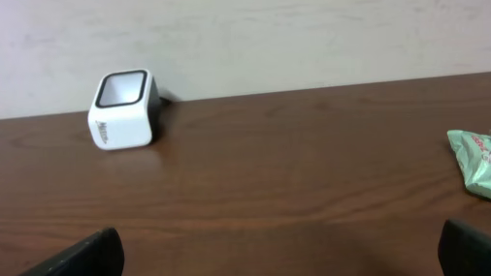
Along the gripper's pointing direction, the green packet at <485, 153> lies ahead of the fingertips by 23.3 cm.
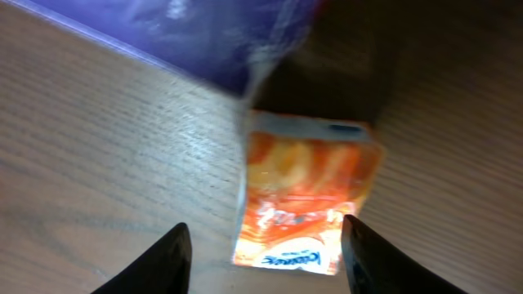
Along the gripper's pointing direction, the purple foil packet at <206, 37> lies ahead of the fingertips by 4.1 cm.
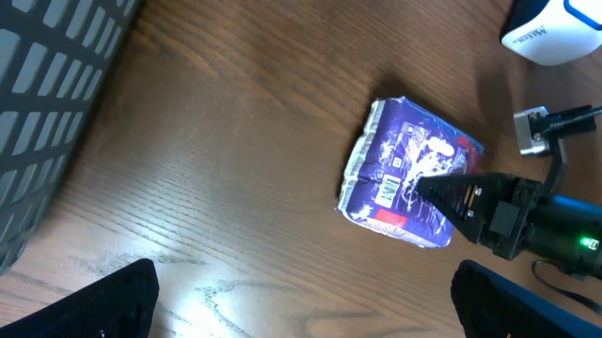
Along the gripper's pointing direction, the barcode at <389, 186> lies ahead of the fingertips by 18.8 cm.
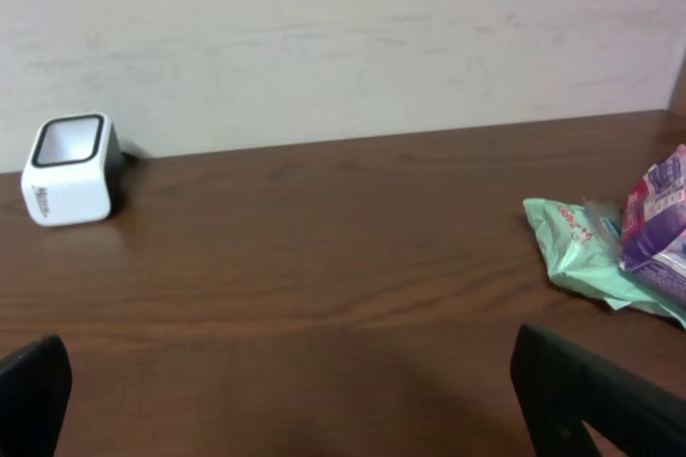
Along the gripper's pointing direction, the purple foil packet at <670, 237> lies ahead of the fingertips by 17.3 cm.
